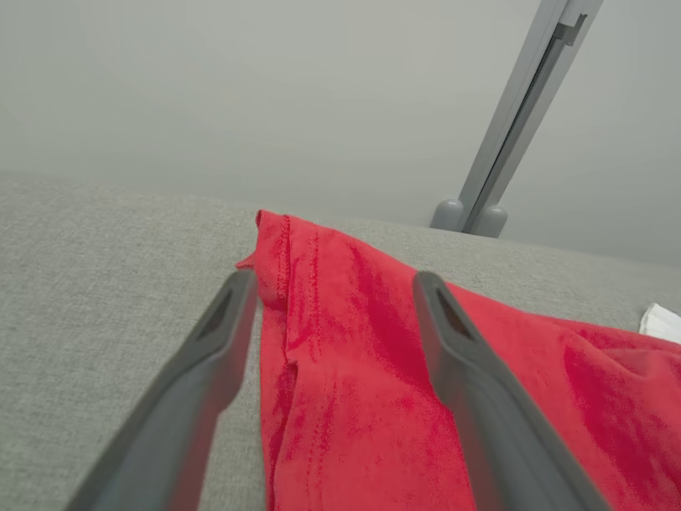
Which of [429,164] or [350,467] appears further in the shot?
[429,164]

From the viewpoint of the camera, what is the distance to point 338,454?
15.4 centimetres

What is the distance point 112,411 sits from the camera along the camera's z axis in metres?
0.16

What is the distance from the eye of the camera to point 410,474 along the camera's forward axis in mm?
154

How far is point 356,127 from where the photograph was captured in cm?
54.1

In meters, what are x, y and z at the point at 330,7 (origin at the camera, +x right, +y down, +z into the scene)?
(-0.011, -0.277, 0.456)

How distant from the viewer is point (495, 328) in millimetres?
183

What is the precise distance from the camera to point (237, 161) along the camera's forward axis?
580 millimetres

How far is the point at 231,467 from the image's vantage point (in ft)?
0.51

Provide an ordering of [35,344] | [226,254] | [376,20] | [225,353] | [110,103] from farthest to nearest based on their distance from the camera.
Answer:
1. [110,103]
2. [376,20]
3. [226,254]
4. [35,344]
5. [225,353]

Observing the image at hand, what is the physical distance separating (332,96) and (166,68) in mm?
206

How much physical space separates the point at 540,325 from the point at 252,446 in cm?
13.4

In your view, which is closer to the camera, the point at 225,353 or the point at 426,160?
the point at 225,353

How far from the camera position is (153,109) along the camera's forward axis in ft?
1.77

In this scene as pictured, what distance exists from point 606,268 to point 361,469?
0.881ft

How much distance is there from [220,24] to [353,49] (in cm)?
15.5

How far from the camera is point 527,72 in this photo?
494 mm

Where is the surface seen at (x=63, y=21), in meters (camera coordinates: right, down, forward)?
(-0.324, -0.274, 0.473)

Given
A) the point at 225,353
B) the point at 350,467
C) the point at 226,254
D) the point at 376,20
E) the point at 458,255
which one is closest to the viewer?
the point at 225,353

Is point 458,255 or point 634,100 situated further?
point 634,100

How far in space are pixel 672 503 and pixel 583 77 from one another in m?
0.50

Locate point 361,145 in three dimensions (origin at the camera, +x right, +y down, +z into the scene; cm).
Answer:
(2.8, -14.9, 55.7)

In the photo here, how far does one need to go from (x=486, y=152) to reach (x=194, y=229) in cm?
42.8
